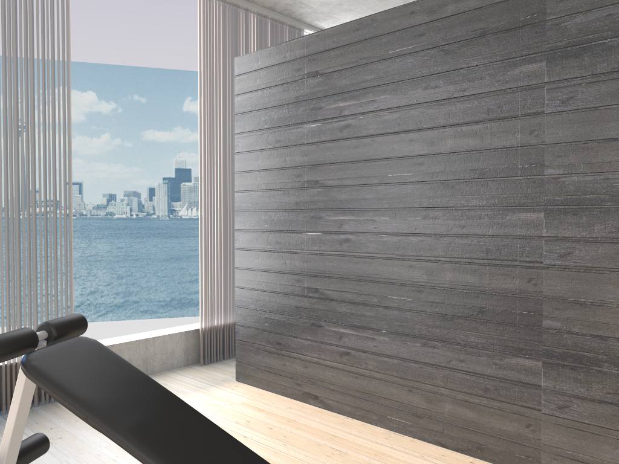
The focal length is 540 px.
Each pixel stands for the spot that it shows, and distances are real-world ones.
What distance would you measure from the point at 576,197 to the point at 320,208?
1353 millimetres

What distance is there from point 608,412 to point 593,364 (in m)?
0.18

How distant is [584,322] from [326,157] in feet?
5.04

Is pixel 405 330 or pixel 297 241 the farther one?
pixel 297 241

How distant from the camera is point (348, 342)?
2.92 m

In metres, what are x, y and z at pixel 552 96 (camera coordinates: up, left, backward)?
(0.55, -0.99, -2.17)

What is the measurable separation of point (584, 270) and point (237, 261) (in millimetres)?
2119

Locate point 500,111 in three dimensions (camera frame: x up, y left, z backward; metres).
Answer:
(0.52, -0.83, -2.32)

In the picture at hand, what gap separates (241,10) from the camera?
417 centimetres

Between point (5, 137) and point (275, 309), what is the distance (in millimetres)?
1805

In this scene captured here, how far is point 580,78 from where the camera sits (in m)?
2.11

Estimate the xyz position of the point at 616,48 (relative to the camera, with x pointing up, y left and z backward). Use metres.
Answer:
(0.69, -1.15, -2.02)

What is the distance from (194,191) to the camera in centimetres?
3208

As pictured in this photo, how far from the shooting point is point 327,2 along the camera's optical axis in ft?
13.7

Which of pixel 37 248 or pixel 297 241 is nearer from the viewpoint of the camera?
pixel 297 241

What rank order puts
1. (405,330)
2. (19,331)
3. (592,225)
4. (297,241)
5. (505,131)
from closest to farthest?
(19,331) < (592,225) < (505,131) < (405,330) < (297,241)

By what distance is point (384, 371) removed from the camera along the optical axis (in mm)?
2762

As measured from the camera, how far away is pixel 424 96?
2573 millimetres

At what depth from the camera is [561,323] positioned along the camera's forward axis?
7.12ft

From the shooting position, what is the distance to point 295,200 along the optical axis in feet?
10.4

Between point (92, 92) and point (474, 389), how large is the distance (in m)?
31.9

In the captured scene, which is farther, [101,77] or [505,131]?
[101,77]

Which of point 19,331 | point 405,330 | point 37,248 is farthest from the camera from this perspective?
point 37,248
